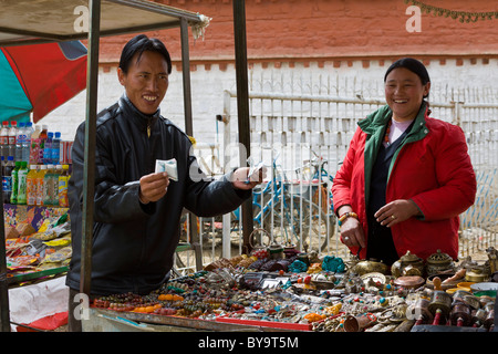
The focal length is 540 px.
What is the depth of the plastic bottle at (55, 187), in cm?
485.5
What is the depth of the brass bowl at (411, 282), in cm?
233.6
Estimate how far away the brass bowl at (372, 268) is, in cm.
260.7
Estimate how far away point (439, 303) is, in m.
1.852
